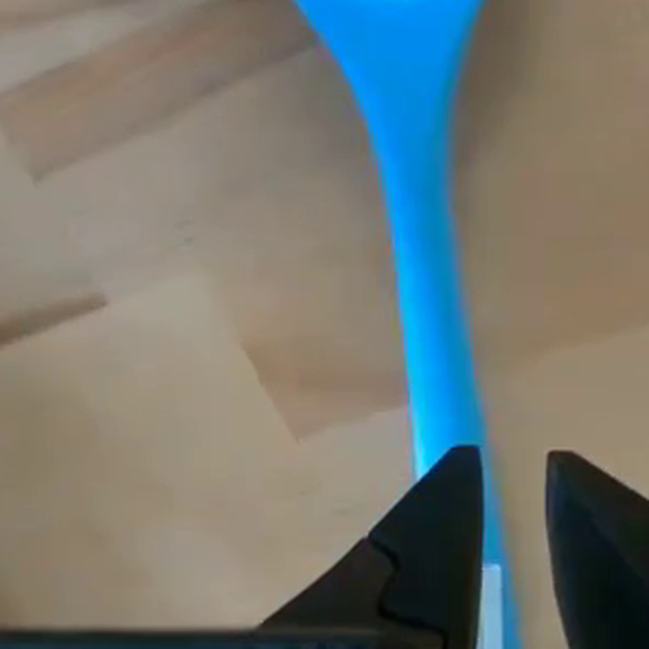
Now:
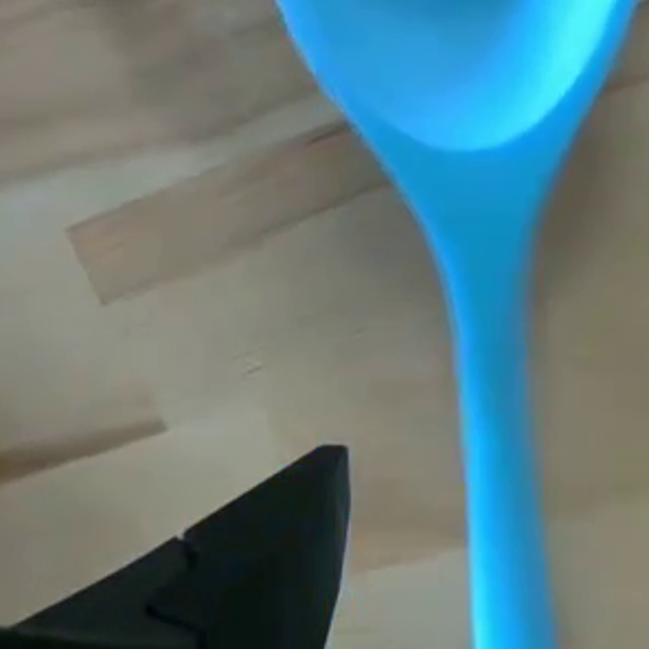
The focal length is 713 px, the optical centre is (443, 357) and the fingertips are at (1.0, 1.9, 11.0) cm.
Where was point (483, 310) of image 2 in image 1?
[410, 167]
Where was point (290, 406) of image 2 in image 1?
[228, 276]
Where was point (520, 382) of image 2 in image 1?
[451, 240]
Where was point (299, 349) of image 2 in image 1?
[234, 218]
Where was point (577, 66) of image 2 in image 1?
out of view
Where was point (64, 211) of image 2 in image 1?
out of view
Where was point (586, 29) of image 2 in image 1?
out of view
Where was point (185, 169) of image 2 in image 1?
[108, 32]
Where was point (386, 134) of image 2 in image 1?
out of view
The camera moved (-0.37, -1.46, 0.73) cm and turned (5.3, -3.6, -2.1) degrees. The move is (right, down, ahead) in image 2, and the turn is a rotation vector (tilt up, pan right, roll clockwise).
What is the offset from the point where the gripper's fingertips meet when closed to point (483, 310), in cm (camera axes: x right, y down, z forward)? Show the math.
Same point in image 1: (410, 167)
Lens distortion: small
Without the rotation = (410, 167) rotated by (-5.3, 3.6, 2.1) degrees = (461, 236)
Disparity in y = 236 - 310 = -74 px
Pixels from centre = 236 - 357 = -121 px
Depth = (focal length * move down - pixels from centre * move ahead) / disparity = (713 * (-1.46) - (-121) * 0.73) / (-74) = (-1040.98 - (-88.33)) / (-74) = -952.65 / (-74) = 12.9 cm
Right of the camera = (x - centre x) * depth / focal length = (483 - 443) * 12.9 / 713 = 0.7 cm
Down from the camera = (y - centre y) * depth / focal length = (310 - 357) * 12.9 / 713 = -0.9 cm
Offset = (right, down, depth) - fingertips = (0.7, -0.9, 12.9) - (1.0, 1.9, 11.0) = (-0.3, -2.8, 1.9) cm
Would the fingertips close on that exact spot? no
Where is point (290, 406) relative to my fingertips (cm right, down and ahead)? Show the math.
Same point in image 1: (228, 276)
Lens distortion: small
Without the rotation = (228, 276) rotated by (-5.3, 3.6, 2.1) degrees = (279, 336)
Disparity in y = 336 - 406 = -70 px
Pixels from centre = 336 - 357 = -21 px
Depth = (focal length * move down - pixels from centre * move ahead) / disparity = (713 * (-1.46) - (-21) * 0.73) / (-70) = (-1040.98 - (-15.33)) / (-70) = -1025.65 / (-70) = 14.7 cm
Right of the camera = (x - centre x) * depth / focal length = (290 - 443) * 14.7 / 713 = -3.2 cm
Down from the camera = (y - centre y) * depth / focal length = (406 - 357) * 14.7 / 713 = 1.0 cm
Offset = (right, down, depth) - fingertips = (-3.2, 1.0, 14.7) - (1.0, 1.9, 11.0) = (-4.2, -0.9, 3.7) cm
Would the fingertips close on that exact spot? no
